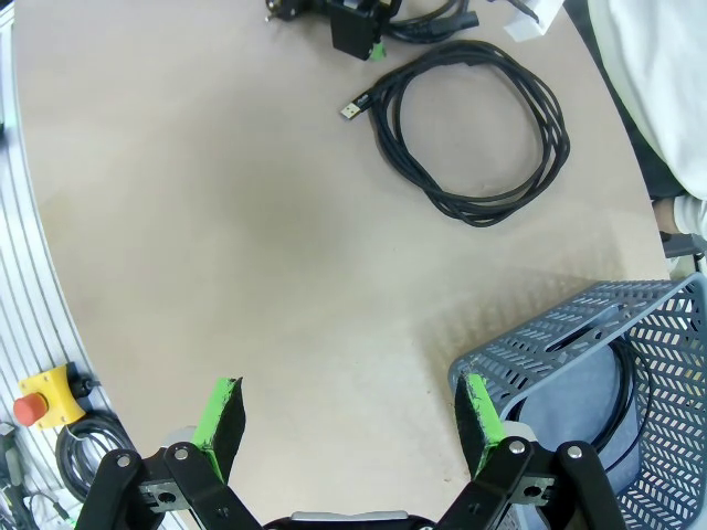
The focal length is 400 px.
What distance is the yellow emergency stop located at <49, 399> from the camera at in inches? Round it.
=> 15 in.
Estimate the real-world distance between the yellow emergency stop located at <49, 399> and the braided black coil located at <475, 133>. Give it in inches. Round it.
=> 23 in.
How far back from the lens is the spot at pixel <23, 237> in inches? Round it.
=> 17 in.
